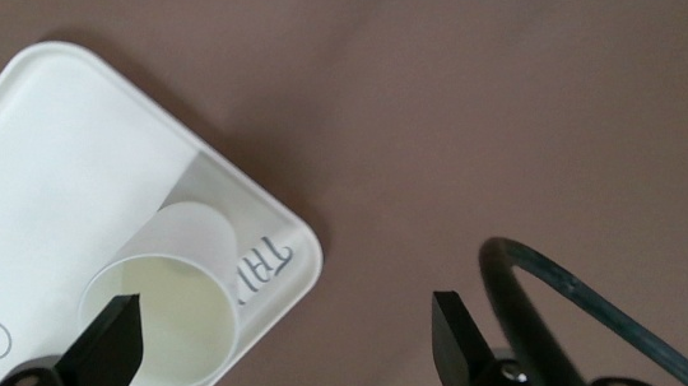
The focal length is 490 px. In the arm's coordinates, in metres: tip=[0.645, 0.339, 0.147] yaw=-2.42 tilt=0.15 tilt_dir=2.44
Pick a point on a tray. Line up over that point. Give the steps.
Tray: pixel (65, 157)
Going straight down, the gripper lands at: (293, 155)
Offset right in the image ≈ -0.136 m
Offset up in the image ≈ 0.004 m
Image right, in the arm's axes = (cos(yaw), sin(yaw)) = (cos(-2.42), sin(-2.42)) = (-0.751, -0.661)
Image up, in the arm's axes = (-sin(yaw), cos(yaw)) = (0.661, -0.751)
Move = offset right × image right + offset up × image up = -0.136 × (-0.751, -0.661) + 0.004 × (0.661, -0.751) = (0.105, 0.087) m
New position = tip + move = (0.645, 0.339) + (0.105, 0.087) = (0.750, 0.426) m
Distance to move = √(0.105² + 0.087²) = 0.136 m
Lined up before the move (within 0.02 m)? 0.136 ≥ 0.02, so no
